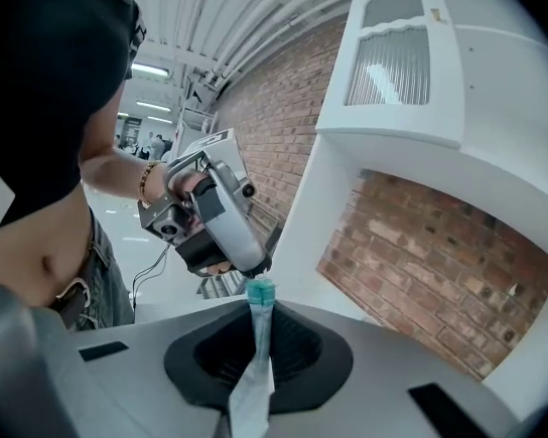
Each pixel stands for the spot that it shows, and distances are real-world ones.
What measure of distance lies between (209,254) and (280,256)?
31.5cm

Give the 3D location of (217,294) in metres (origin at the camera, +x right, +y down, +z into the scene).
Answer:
(-0.449, 0.602, 1.072)

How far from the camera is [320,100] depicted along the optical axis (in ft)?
2.350

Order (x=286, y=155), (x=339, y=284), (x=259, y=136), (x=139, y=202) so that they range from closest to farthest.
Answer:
(x=139, y=202), (x=339, y=284), (x=286, y=155), (x=259, y=136)

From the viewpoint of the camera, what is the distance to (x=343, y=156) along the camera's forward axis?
0.416 m

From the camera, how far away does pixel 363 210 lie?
0.531m

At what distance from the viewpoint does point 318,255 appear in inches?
21.93

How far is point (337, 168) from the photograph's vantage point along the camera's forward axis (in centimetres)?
42.3

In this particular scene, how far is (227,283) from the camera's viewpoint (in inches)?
45.58

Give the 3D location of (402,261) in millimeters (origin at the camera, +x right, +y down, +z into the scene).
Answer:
(420, 132, 403)

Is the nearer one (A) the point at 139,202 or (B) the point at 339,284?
(A) the point at 139,202

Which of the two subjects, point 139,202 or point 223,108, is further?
point 223,108

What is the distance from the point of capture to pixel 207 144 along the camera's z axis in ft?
0.502

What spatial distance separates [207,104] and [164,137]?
202.9 centimetres

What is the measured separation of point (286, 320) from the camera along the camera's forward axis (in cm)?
8.3

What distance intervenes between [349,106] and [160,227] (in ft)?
1.312

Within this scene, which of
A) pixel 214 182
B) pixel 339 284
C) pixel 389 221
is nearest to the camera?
pixel 214 182

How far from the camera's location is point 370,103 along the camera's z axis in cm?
23.3

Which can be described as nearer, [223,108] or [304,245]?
[304,245]

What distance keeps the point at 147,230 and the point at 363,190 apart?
63.9cm

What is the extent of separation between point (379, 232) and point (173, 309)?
673mm

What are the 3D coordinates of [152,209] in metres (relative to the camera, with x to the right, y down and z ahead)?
(-0.136, -0.012, 0.141)

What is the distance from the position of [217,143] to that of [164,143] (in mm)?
5102
